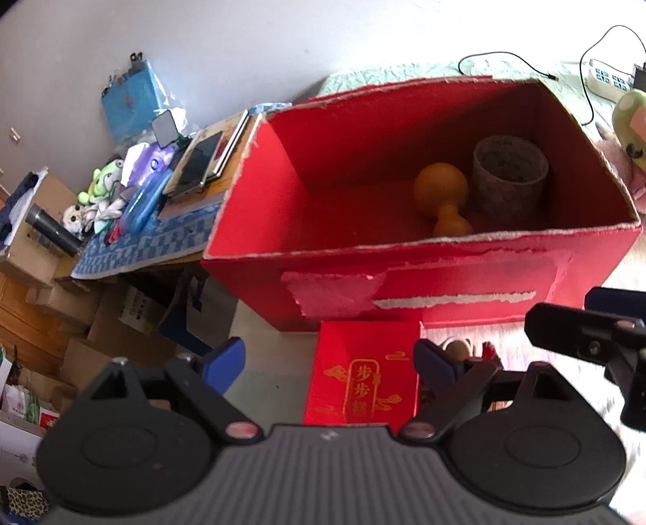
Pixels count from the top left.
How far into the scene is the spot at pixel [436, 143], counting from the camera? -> approximately 11.5 in
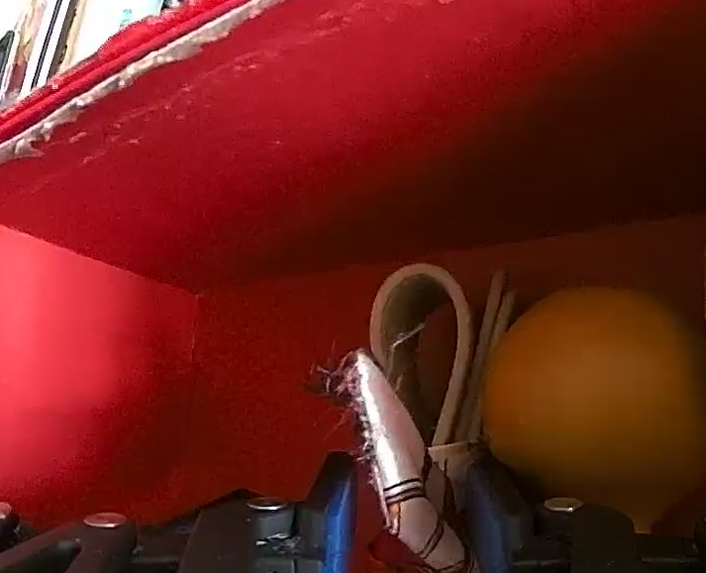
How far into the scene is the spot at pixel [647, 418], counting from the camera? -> approximately 5.3 in
